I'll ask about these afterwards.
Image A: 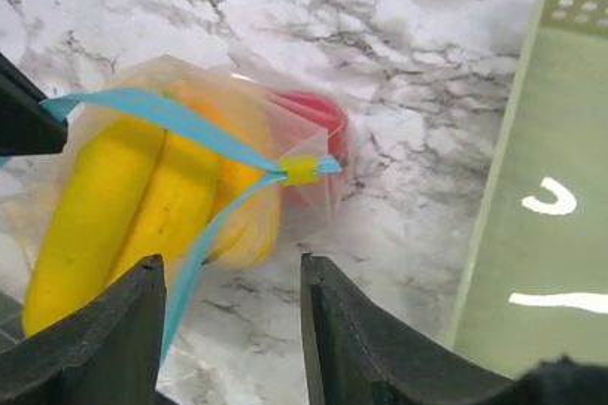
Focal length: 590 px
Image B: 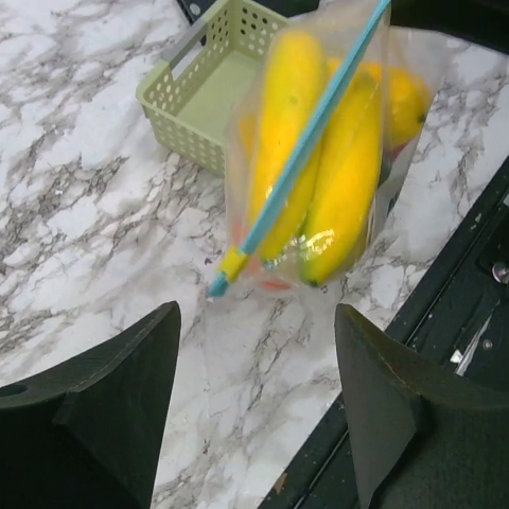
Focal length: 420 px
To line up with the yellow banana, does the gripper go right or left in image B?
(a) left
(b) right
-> b
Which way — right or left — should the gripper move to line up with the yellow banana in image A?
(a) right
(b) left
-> b
